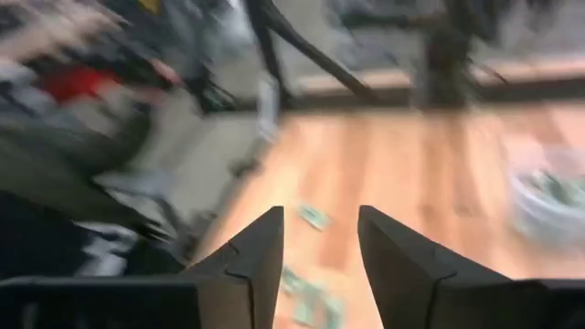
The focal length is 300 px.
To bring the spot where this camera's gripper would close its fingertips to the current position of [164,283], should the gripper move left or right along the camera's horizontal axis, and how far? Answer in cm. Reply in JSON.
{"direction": "left", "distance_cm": 2.6}

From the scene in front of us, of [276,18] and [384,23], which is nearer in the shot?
[276,18]

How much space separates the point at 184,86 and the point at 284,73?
0.922 ft

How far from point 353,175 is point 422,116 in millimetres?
219

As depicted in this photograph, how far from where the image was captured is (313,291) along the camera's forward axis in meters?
0.379

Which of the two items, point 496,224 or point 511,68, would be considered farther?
point 511,68

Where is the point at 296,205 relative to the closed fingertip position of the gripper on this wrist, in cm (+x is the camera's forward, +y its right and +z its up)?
(39.4, -0.5, -4.8)

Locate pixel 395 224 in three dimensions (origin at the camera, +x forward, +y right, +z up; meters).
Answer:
(0.087, 0.030, -0.017)

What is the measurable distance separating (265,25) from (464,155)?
0.465 meters

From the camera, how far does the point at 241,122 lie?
777mm

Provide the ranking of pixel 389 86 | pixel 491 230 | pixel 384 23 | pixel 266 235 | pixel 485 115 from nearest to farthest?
pixel 266 235, pixel 491 230, pixel 485 115, pixel 389 86, pixel 384 23

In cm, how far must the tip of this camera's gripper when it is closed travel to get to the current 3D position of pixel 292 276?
31.7

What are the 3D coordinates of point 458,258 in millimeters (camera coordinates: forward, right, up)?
(67, 38, -21)

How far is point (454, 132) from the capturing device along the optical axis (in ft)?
1.801

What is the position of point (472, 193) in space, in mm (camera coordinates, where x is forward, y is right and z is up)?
(438, 266, -40)

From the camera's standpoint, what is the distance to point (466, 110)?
592 mm

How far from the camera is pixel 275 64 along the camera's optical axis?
2.206 ft

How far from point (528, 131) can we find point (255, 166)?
500 mm

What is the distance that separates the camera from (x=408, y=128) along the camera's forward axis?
591 millimetres

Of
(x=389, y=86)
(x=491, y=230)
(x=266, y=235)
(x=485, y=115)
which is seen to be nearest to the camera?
(x=266, y=235)

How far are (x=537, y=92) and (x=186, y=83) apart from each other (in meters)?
0.783

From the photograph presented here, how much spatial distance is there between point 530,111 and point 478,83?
116 millimetres

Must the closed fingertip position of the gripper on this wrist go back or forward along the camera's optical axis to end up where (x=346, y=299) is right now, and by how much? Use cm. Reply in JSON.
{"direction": "forward", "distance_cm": 25.4}

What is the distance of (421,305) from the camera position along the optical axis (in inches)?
2.48

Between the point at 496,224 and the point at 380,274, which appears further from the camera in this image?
the point at 496,224

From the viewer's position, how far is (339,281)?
38.2 centimetres

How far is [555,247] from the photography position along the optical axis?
0.347 meters
